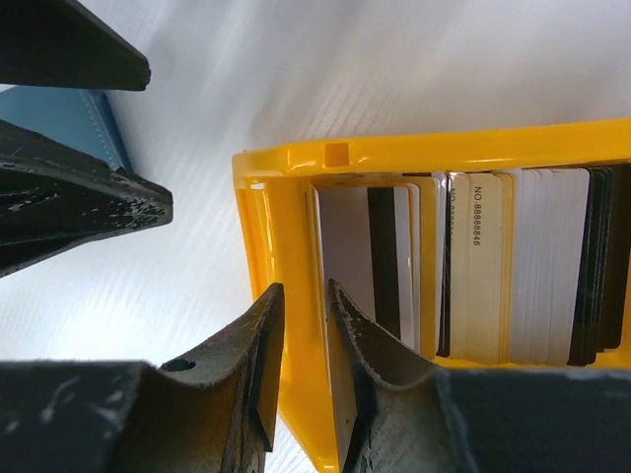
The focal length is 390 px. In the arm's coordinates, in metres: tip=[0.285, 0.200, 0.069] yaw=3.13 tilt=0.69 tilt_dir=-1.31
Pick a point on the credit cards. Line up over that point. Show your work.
Credit cards: at (478, 266)
Going straight down, the gripper lands at: (317, 275)
Error right in the image ≈ 0.068 m
Error up in the image ≈ 0.007 m
Image right, in the arm's axes = (cos(yaw), sin(yaw)) = (cos(3.13), sin(3.13)) = (-1.000, 0.012)
Image up, in the arm's axes = (-sin(yaw), cos(yaw)) = (-0.012, -1.000)
Move = error right × image right + error up × image up = 0.068 × (-1.000, 0.012) + 0.007 × (-0.012, -1.000) = (-0.068, -0.006) m
Target = tip + move = (0.285, 0.200) + (-0.068, -0.006) = (0.217, 0.194) m
Distance to move = √((-0.068)² + (-0.006)²) = 0.068 m
Lined up before moving (within 0.02 m)? 0.068 ≥ 0.02, so no
